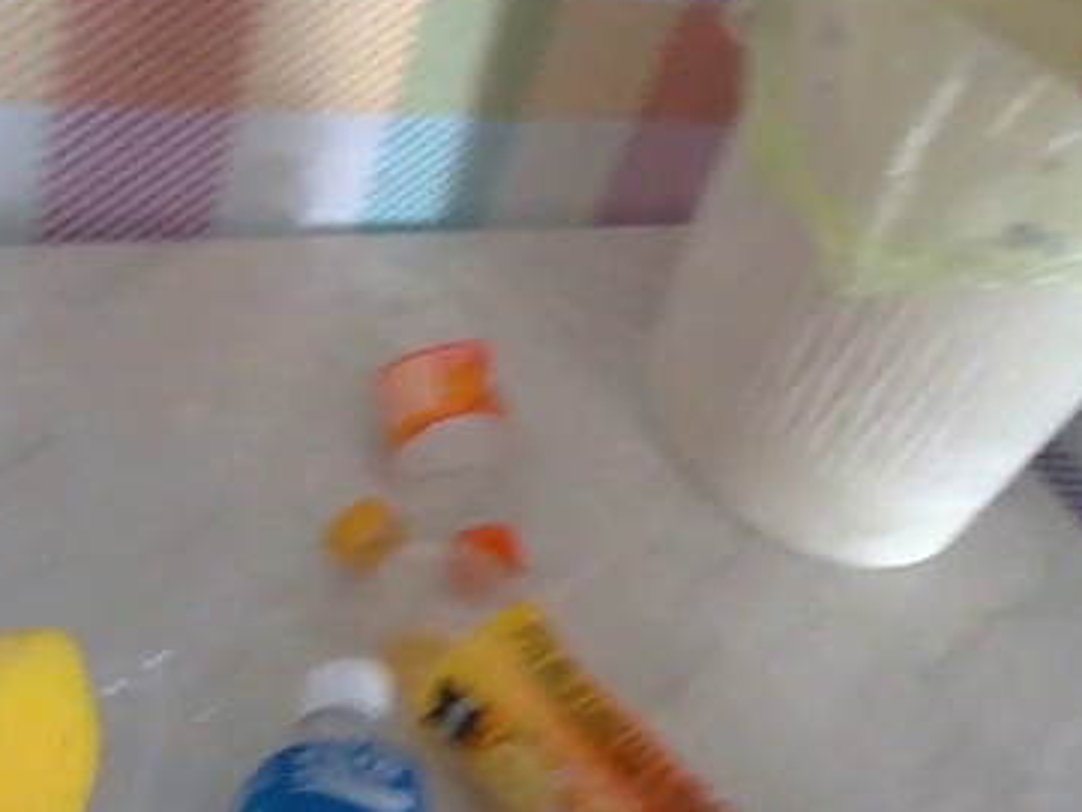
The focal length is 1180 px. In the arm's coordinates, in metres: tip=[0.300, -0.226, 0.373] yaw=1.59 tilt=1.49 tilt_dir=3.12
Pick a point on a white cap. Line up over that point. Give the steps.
White cap: pixel (352, 684)
Going straight down, the gripper lands: below the picture
Offset right in the picture ≈ 0.000 m
Offset up in the picture ≈ 0.218 m
Picture right, in the arm's axes = (cos(yaw), sin(yaw)) = (cos(1.59), sin(1.59)) = (-0.019, 1.000)
Picture up, in the arm's axes = (-sin(yaw), cos(yaw)) = (-1.000, -0.019)
Move = offset right × picture right + offset up × picture up = 0.000 × (-0.019, 1.000) + 0.218 × (-1.000, -0.019) = (-0.218, -0.004) m
Goal = tip + move = (0.300, -0.226) + (-0.218, -0.004) = (0.082, -0.230) m
Length of the move = √((-0.218)² + (-0.004)²) = 0.218 m
Lined up to begin with (within 0.02 m)? 0.218 ≥ 0.02, so no
